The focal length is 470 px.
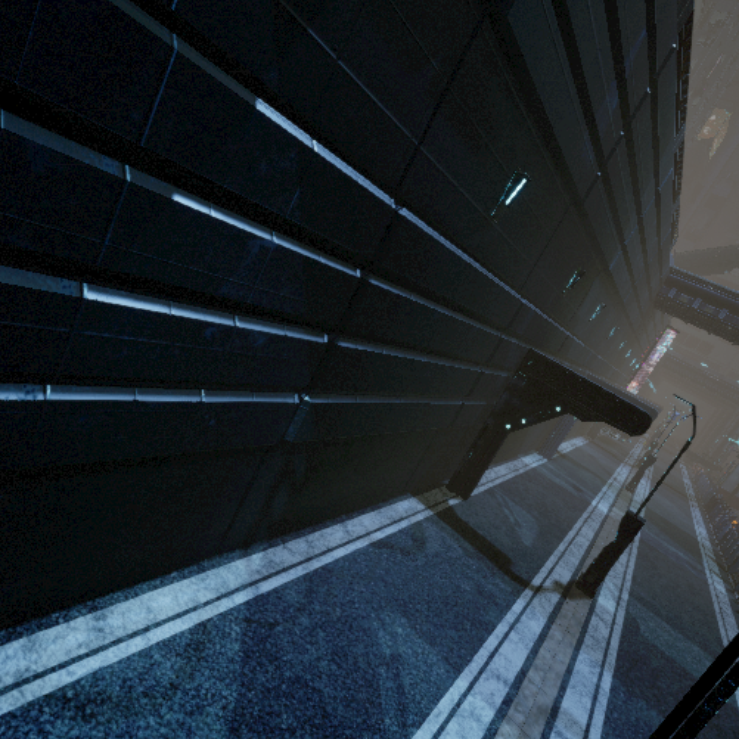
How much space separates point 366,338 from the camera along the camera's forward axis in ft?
23.9

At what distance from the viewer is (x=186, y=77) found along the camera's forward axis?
135 inches

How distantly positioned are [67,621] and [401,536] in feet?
22.0

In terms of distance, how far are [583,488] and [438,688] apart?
18.0m

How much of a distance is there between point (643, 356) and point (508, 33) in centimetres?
4038

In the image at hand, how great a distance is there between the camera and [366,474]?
395 inches

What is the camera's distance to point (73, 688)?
4910 millimetres

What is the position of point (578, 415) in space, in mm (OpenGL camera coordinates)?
(5744, -1249, -12711)

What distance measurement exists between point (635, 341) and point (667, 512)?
39.1 ft

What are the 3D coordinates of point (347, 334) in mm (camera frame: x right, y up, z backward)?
(-308, 512, -6859)

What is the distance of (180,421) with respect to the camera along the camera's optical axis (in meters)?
5.08

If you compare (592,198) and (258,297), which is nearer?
(258,297)

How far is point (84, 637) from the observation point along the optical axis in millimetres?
5422

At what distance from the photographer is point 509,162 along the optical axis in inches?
303

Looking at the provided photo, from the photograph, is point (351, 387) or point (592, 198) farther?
point (592, 198)

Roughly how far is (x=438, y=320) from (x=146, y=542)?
218 inches

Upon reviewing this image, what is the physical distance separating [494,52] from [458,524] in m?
10.5

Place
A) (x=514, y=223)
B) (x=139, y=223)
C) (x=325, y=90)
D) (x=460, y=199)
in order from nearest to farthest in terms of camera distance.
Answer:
(x=139, y=223), (x=325, y=90), (x=460, y=199), (x=514, y=223)

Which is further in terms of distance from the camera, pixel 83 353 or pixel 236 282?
pixel 236 282

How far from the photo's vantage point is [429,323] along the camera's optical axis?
8105 millimetres

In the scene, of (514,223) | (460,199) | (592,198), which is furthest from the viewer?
(592,198)

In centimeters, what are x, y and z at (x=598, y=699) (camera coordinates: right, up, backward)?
(428, -617, -862)

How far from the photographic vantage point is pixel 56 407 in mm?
4004
